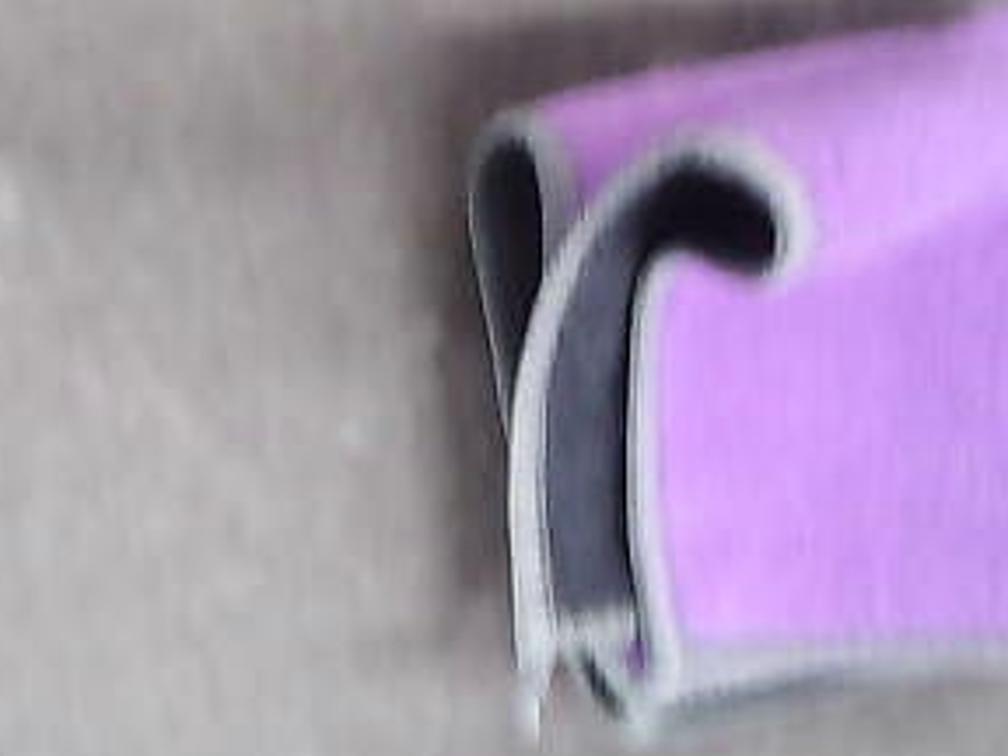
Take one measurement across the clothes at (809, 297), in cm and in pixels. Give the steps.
True size ~ 11.5 cm
Edges: (768, 49), (874, 678)
Size in the image = sqrt((874 - 768)**2 + (678 - 49)**2) = 638 px
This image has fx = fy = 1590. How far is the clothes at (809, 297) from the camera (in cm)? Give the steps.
Distance from the camera = focal length * true size / size in the image = 1590 * 11.5 / 638 = 28.7 cm
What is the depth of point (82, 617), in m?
0.250
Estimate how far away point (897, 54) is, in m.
0.281
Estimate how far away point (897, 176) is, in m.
0.252
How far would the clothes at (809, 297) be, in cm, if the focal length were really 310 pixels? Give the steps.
Distance from the camera = focal length * true size / size in the image = 310 * 11.5 / 638 = 5.6 cm
